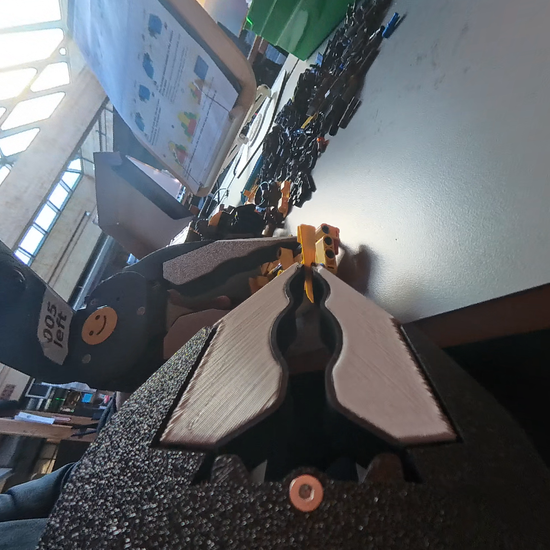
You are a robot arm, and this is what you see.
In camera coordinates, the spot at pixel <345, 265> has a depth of 17.6 cm.
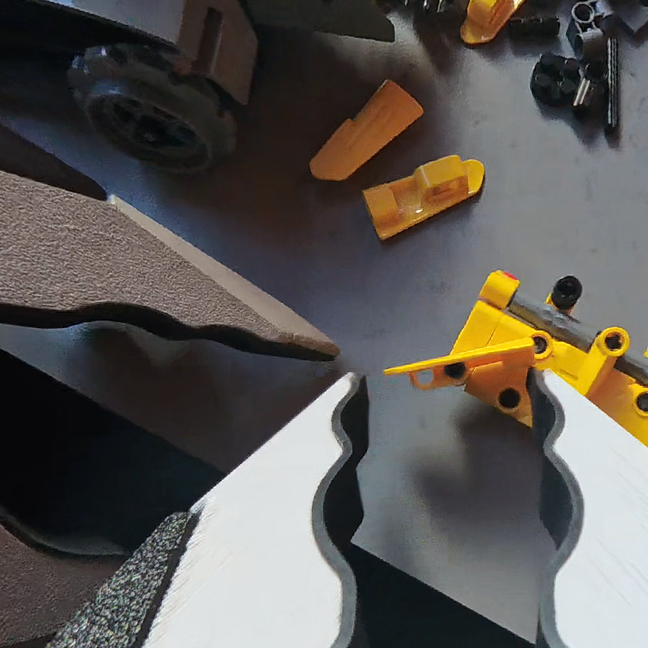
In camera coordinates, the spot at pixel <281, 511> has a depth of 9.2 cm.
